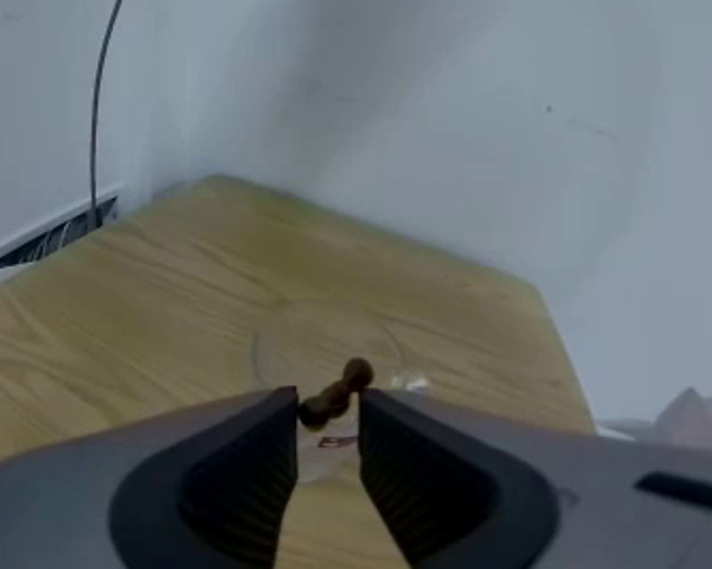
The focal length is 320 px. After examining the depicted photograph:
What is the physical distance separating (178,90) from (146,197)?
0.703 feet

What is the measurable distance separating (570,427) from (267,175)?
0.557 meters

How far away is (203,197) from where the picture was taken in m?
0.449

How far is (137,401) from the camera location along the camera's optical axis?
8.05 inches

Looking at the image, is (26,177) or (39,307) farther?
(26,177)

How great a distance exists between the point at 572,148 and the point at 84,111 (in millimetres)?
744

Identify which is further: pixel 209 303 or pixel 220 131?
pixel 220 131

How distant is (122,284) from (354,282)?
25.9 centimetres

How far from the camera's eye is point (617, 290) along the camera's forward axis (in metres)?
0.524

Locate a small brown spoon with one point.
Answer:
(340, 393)

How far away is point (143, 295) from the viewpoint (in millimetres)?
276

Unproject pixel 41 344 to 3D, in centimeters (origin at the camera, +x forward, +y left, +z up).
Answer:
(19.7, 25.4, -6.0)

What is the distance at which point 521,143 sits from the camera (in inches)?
16.70

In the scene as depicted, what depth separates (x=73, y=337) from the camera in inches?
8.44

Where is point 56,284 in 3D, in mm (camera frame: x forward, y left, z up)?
(241, 289, -11)

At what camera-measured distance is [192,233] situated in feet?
1.218

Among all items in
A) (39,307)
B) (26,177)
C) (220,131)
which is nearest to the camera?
(39,307)

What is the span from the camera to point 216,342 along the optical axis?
268 mm
